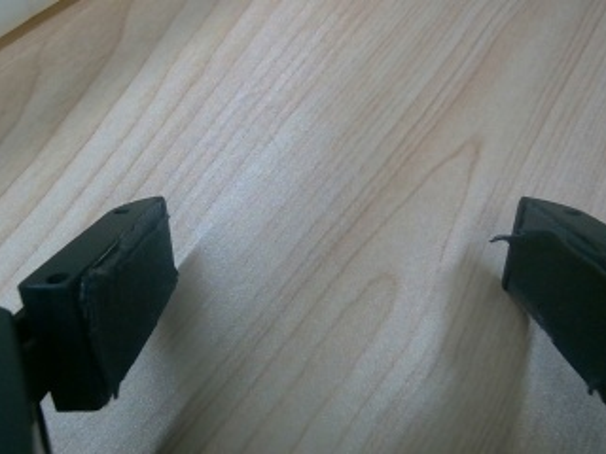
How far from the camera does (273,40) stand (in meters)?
0.135

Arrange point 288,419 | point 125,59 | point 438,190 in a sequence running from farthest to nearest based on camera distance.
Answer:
point 125,59 > point 438,190 > point 288,419

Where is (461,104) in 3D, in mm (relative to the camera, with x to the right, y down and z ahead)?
(48, -37, 123)

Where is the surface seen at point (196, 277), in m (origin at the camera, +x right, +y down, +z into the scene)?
(-0.026, 0.012, 0.102)

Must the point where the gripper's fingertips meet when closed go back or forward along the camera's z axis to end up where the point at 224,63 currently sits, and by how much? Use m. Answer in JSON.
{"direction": "forward", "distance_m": 0.019}

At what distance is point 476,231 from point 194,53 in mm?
102

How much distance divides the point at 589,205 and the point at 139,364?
0.396ft

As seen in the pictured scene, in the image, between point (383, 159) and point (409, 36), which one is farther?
point (409, 36)

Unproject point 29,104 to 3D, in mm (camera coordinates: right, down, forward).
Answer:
(-83, -37, 125)

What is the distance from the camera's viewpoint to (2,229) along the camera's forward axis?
108 millimetres

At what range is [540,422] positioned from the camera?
86 millimetres

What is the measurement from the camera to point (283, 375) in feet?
0.300

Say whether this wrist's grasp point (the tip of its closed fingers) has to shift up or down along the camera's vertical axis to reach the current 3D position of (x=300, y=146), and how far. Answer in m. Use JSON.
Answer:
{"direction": "up", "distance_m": 0.025}

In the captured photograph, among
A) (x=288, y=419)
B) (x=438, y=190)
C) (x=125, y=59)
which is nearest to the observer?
(x=288, y=419)

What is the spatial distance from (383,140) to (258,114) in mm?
38

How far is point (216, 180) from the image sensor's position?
0.113 meters

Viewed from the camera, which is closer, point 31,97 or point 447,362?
point 447,362

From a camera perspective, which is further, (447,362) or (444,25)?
(444,25)

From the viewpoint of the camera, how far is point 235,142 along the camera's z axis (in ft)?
0.387

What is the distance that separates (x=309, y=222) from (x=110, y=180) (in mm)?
56

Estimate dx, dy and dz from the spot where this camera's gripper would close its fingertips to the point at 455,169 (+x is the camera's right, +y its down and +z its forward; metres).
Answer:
(0.031, -0.018, 0.002)

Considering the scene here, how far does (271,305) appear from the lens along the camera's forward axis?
0.098 metres

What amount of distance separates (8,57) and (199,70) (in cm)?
6.3

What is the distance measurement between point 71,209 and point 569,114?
0.475 feet

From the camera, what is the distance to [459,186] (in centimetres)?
11.1

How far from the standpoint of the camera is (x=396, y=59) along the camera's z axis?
0.428ft

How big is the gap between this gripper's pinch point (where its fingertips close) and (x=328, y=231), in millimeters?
7
